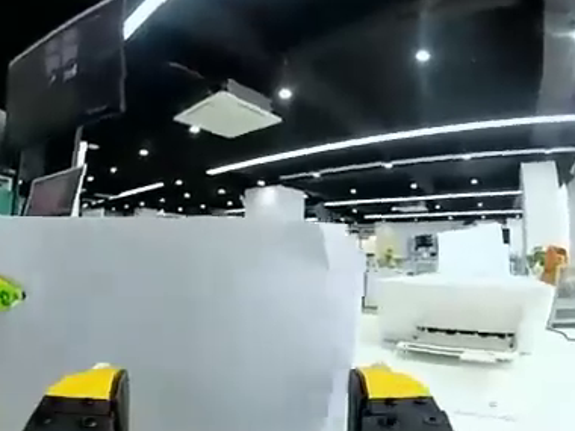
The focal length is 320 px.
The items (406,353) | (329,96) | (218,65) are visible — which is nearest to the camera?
(406,353)

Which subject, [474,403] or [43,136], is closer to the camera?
[474,403]

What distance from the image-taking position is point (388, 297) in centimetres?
68.4

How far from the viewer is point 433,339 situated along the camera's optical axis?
0.614m

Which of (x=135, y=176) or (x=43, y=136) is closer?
(x=43, y=136)

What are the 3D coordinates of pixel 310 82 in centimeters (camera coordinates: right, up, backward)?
(29.4, 146.0, -329.7)

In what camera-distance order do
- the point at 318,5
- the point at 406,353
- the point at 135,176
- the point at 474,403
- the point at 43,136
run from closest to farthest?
the point at 474,403, the point at 406,353, the point at 43,136, the point at 318,5, the point at 135,176

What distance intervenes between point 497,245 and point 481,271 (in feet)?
0.298

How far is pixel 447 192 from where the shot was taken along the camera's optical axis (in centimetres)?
567.2

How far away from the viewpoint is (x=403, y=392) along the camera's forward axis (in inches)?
3.19

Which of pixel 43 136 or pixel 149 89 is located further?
pixel 149 89

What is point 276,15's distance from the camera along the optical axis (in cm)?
231.2

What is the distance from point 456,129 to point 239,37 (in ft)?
9.581

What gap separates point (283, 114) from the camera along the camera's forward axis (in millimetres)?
4019

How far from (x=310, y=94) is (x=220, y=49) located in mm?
1230

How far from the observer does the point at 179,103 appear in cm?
345.1

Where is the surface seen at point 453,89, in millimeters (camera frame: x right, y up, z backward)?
(1937, 1419, -3093)

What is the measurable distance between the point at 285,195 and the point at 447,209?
128.74 inches

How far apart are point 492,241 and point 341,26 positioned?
234.3 cm

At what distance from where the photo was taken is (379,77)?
3.112 m

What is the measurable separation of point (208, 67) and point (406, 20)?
201.4 centimetres

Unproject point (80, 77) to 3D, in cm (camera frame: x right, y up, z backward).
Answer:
(-51.8, 37.1, -64.4)

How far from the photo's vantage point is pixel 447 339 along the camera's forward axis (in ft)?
1.972
